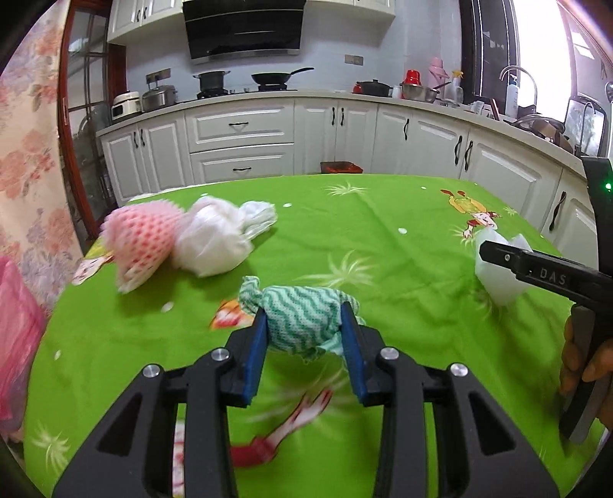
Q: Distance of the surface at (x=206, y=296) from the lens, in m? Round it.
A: 0.19 meters.
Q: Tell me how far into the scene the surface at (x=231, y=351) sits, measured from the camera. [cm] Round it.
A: 8 centimeters.
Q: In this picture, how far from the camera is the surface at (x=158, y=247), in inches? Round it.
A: 7 inches.
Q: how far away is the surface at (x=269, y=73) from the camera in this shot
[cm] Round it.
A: 132 centimeters.
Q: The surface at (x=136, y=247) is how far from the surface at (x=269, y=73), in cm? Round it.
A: 173 centimeters.
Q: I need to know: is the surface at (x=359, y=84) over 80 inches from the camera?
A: No.
